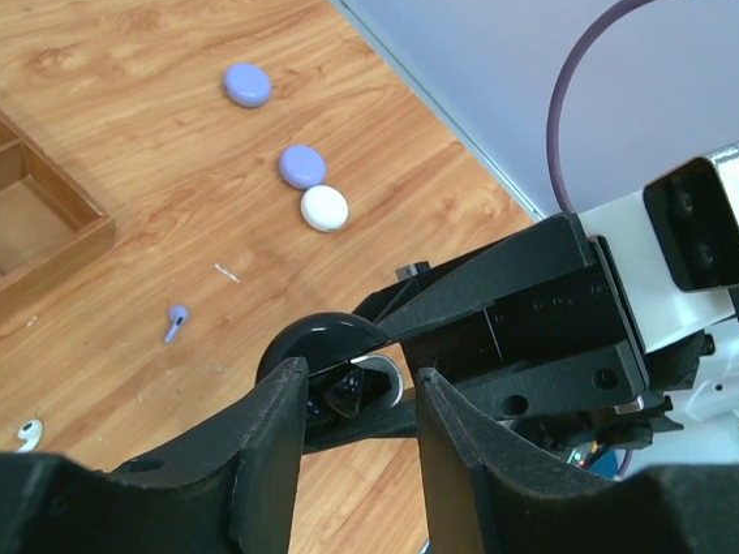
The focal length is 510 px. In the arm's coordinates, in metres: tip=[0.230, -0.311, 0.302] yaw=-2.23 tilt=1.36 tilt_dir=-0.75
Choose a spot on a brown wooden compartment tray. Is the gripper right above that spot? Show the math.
Brown wooden compartment tray: pixel (17, 226)
Going straight down, the gripper lands at: (336, 389)
Gap right in the image ≈ -0.178 m
Gap up in the image ≈ 0.179 m
Image right, in the arm's axes = (cos(yaw), sin(yaw)) = (cos(-2.23), sin(-2.23)) = (-0.612, -0.790)
Image up, in the arm's axes = (-sin(yaw), cos(yaw)) = (0.790, -0.612)
Move = gap right · image right + gap up · image up = -0.178 · (-0.612, -0.790) + 0.179 · (0.790, -0.612) = (0.250, 0.031) m
New position = tip + move = (0.230, -0.311) + (0.250, 0.031) = (0.480, -0.280) m
Distance to move = √(0.250² + 0.031²) = 0.252 m
Lined up (within 0.02 m)? 0.252 ≥ 0.02, so no
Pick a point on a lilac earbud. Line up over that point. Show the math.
Lilac earbud: pixel (179, 314)
Going straight down, the gripper lands at: (336, 389)
Gap right in the image ≈ -0.046 m
Gap up in the image ≈ 0.131 m
Image right, in the arm's axes = (cos(yaw), sin(yaw)) = (cos(-2.23), sin(-2.23)) = (-0.612, -0.790)
Image up, in the arm's axes = (-sin(yaw), cos(yaw)) = (0.790, -0.612)
Move = gap right · image right + gap up · image up = -0.046 · (-0.612, -0.790) + 0.131 · (0.790, -0.612) = (0.132, -0.044) m
New position = tip + move = (0.230, -0.311) + (0.132, -0.044) = (0.362, -0.355) m
Distance to move = √(0.132² + (-0.044)²) = 0.139 m
Lined up before the move (within 0.02 m)? 0.139 ≥ 0.02, so no
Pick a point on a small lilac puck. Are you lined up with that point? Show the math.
Small lilac puck: pixel (301, 162)
Going straight down, the gripper lands at: (336, 389)
Gap right in the image ≈ 0.039 m (measured parallel to the ground, though from here the point appears left of the landing spot)
Gap up in the image ≈ 0.317 m
Image right, in the arm's axes = (cos(yaw), sin(yaw)) = (cos(-2.23), sin(-2.23)) = (-0.612, -0.790)
Image up, in the arm's axes = (-sin(yaw), cos(yaw)) = (0.790, -0.612)
Move = gap right · image right + gap up · image up = 0.039 · (-0.612, -0.790) + 0.317 · (0.790, -0.612) = (0.227, -0.225) m
New position = tip + move = (0.230, -0.311) + (0.227, -0.225) = (0.457, -0.536) m
Distance to move = √(0.227² + (-0.225)²) = 0.320 m
Lined up (within 0.02 m)? 0.320 ≥ 0.02, so no
